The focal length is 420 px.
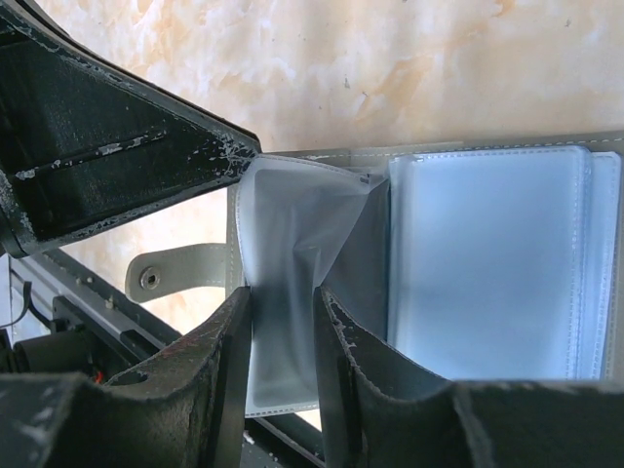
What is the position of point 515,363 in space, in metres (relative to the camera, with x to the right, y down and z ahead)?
(0.070, 0.044, 0.147)

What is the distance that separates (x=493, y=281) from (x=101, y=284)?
0.368m

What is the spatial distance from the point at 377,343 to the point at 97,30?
1.271 ft

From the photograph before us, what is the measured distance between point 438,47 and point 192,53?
16.9 centimetres

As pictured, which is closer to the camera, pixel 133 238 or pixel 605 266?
pixel 605 266

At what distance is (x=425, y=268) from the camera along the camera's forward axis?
16.6 centimetres

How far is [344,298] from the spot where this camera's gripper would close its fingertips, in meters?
0.023

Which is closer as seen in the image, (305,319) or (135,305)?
(305,319)

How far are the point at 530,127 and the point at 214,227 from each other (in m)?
0.188

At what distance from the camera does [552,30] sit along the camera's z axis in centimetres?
14.1

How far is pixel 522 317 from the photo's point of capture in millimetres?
144

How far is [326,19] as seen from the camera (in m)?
0.199

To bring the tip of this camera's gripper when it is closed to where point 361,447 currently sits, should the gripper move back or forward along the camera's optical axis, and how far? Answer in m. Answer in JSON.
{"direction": "back", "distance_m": 0.087}

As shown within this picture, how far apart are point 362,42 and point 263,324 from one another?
130 millimetres

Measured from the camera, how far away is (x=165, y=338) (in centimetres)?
33.8

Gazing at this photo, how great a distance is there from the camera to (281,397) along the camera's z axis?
0.499ft

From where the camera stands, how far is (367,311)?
16.5cm

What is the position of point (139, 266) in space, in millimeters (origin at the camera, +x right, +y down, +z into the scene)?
(-71, 13, 169)

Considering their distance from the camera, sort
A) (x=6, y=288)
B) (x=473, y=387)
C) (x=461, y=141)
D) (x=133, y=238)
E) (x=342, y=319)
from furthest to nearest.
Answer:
1. (x=6, y=288)
2. (x=133, y=238)
3. (x=461, y=141)
4. (x=342, y=319)
5. (x=473, y=387)

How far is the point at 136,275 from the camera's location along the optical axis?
0.170 m

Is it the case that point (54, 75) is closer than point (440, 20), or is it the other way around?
point (54, 75)

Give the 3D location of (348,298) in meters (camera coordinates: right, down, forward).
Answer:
(0.013, 0.024, 0.156)

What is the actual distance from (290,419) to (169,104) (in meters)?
0.188

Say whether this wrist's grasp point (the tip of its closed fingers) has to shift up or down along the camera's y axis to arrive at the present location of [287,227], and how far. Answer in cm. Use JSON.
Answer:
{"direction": "up", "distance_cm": 2.4}

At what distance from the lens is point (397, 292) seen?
16.9 cm

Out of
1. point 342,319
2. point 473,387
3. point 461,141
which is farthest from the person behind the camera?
point 461,141

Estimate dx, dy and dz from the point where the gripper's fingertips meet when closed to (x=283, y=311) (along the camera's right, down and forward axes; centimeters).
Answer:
(0.0, 0.5, -0.2)
